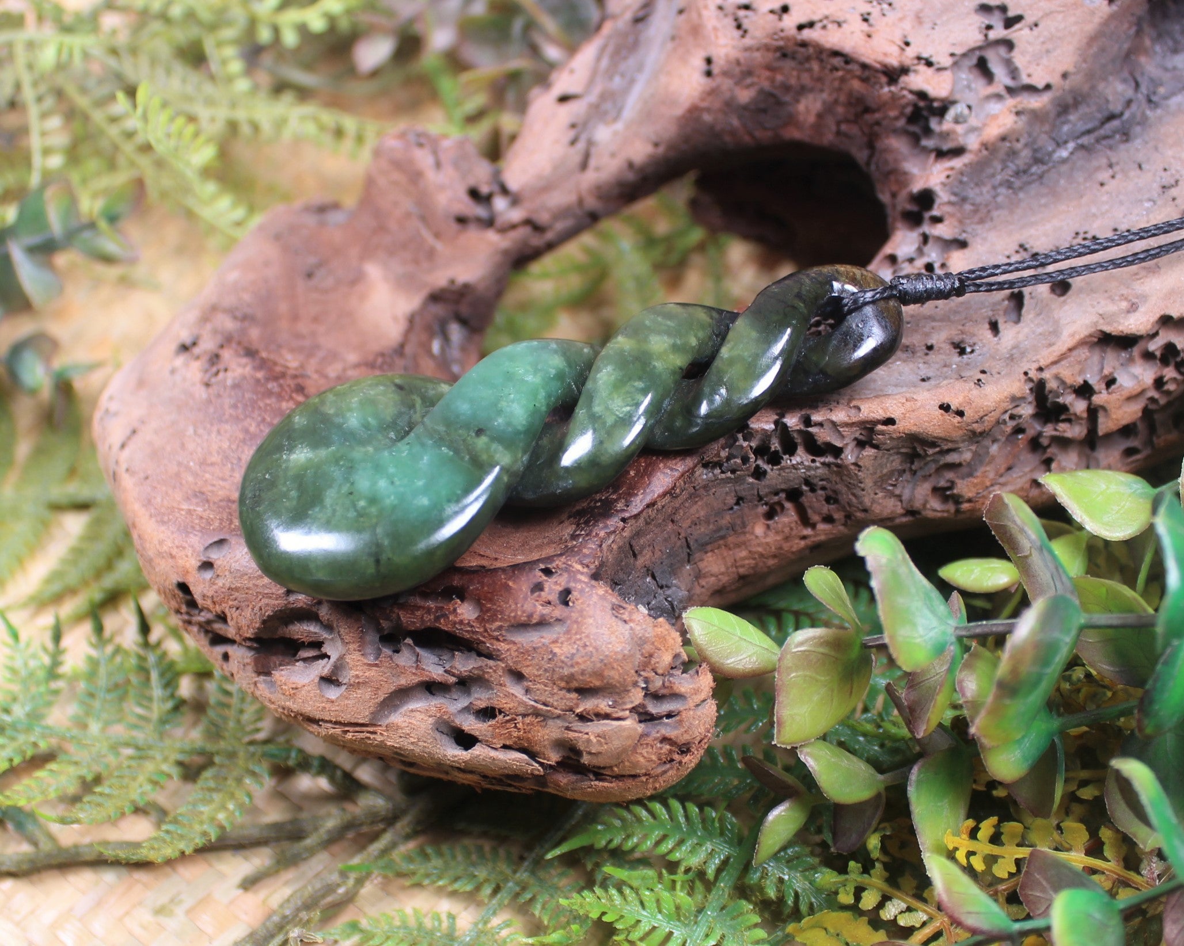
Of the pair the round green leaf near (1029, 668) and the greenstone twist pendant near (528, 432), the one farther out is the greenstone twist pendant.
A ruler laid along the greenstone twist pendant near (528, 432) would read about 82 mm.
